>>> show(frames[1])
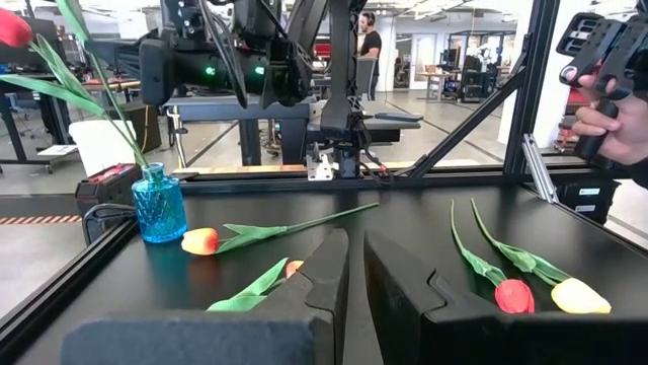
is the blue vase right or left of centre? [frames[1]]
left
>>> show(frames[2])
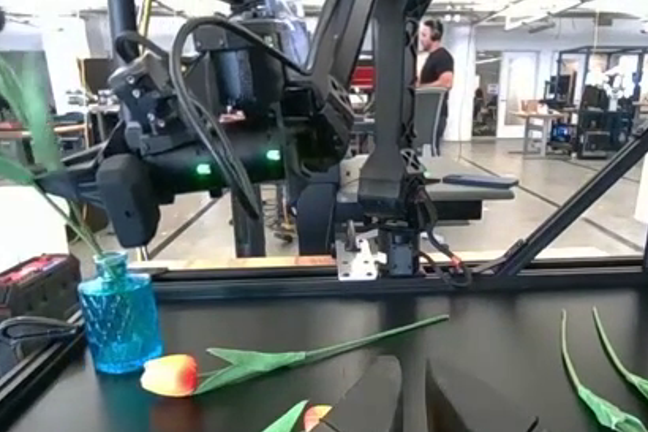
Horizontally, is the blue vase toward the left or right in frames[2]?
left
